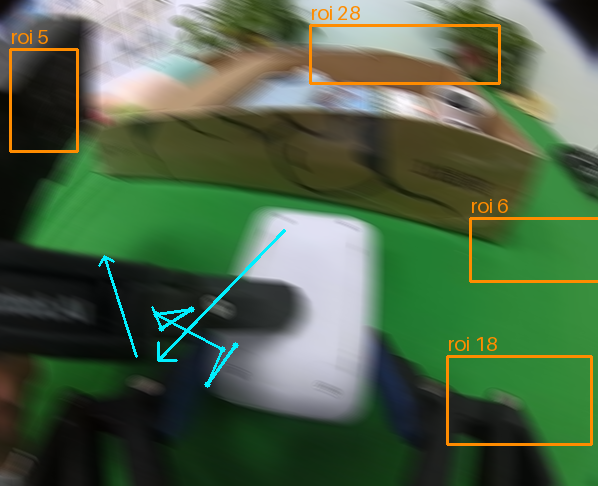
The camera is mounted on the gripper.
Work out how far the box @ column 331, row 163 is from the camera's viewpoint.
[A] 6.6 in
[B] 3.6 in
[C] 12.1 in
A
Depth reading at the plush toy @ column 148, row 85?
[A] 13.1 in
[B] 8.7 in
B
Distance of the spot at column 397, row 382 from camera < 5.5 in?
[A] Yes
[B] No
A
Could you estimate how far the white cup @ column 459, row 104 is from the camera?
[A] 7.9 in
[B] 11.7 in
A
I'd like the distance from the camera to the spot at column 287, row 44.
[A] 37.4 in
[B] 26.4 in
A
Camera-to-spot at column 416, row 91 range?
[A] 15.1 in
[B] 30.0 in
A
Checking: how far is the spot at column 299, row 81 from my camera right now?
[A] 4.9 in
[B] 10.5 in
B
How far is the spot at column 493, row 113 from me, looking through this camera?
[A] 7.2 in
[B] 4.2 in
A
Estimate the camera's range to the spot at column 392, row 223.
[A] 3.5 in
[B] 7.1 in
B
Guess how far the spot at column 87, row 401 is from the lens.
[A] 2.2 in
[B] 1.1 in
A
